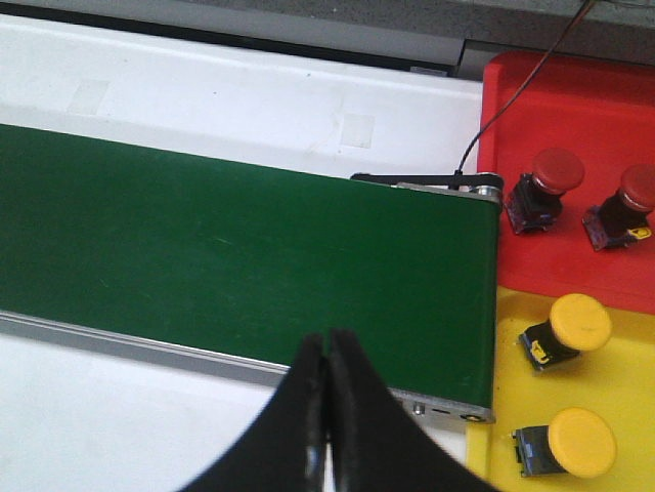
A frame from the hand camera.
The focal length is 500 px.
With the gripper camera view in mind, would the red button seen at (558, 169) be narrower than 80 millimeters? Reply YES or NO.
YES
Okay, so there's the red plastic tray seen at (590, 108). Is the yellow button seen at (580, 440) farther from the camera than that, or closer?
closer
For reaching the red button seen at (558, 169), does the yellow tray seen at (610, 381) go up or down in the picture?
up
What displacement of the yellow tray seen at (610, 381), in camera-frame left/right, up/down and forward/back, would make it coincide with the yellow button seen at (580, 440)? Roughly is fine.
68 millimeters left, 7 millimeters down, 92 millimeters back
Please say which way the red button seen at (558, 169) must be moved horizontally for it to be centred in this photo.
left
What displacement of the red plastic tray seen at (590, 108), in camera-frame left/right, up/down and forward/back, would make it coincide with the red button seen at (558, 169)? Roughly is fine.
89 millimeters left, 77 millimeters down, 125 millimeters back
